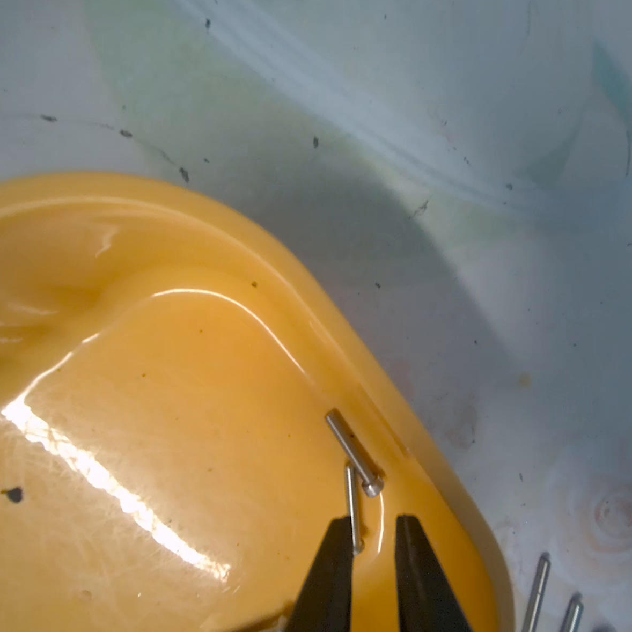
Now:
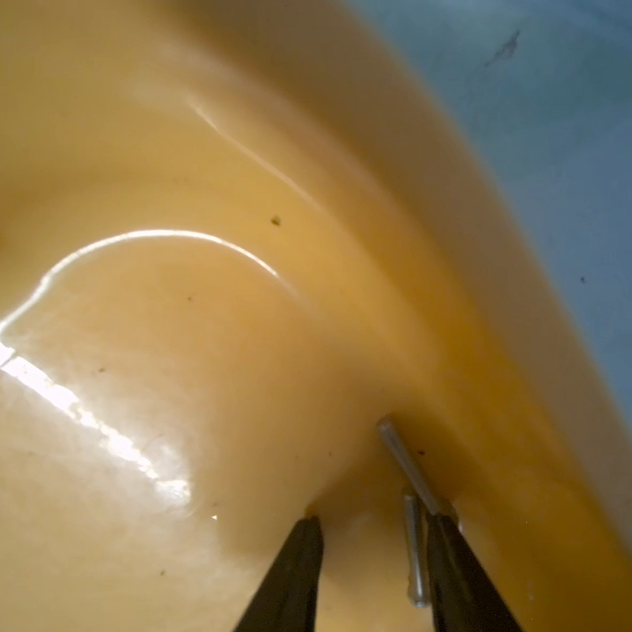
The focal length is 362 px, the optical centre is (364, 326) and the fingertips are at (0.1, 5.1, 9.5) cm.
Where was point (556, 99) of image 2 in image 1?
[452, 236]
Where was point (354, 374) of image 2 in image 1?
[306, 382]
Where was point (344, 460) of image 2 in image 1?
[299, 440]
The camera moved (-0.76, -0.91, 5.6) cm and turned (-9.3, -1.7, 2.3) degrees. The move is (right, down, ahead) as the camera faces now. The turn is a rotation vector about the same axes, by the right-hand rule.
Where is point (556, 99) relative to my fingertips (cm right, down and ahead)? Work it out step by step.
Match in image 1: (452, 236)
Lens distortion: small
With the camera's turn undone = (452, 236) rotated by (9.3, 1.7, -2.3) degrees = (464, 165)
Shift in x = 464 − 556 = -92 px
Pixels from centre = 464 − 364 = 100 px
Depth = (focal length × move right − pixels from centre × move ahead) / shift = (362 × (-0.76) − 100 × 5.6) / (-92) = (-275.12 − 560) / (-92) = -835.12 / (-92) = 9.1 cm
Right of the camera ≈ 4.8 cm
Down from the camera ≈ -5.3 cm
Offset = (right, down, depth) − fingertips = (4.8, -5.3, 9.1) − (0.1, 5.1, 9.5) = (4.7, -10.4, -0.4) cm
Is that point where the fingertips would close? no
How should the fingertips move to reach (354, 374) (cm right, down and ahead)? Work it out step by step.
Match in image 1: (306, 382)
Lens distortion: small, but non-square pixels can throw off triangulation
Estimated depth ≈ 8.9 cm
Right of the camera = (x − centre x) × depth / focal length = (354 − 364) × 8.9 / 362 = -0.2 cm
Down from the camera = (y − centre y) × depth / focal length = (374 − 326) × 8.9 / 362 = 1.2 cm
Offset = (right, down, depth) − fingertips = (-0.2, 1.2, 8.9) − (0.1, 5.1, 9.5) = (-0.3, -3.9, -0.6) cm
Is that point where the fingertips would close? no
